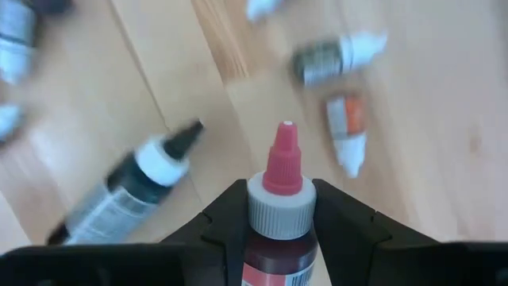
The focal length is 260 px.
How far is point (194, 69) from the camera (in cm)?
15.7
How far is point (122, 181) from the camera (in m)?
0.138
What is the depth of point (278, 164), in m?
0.089
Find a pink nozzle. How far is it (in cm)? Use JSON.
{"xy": [282, 162], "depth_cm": 8.8}
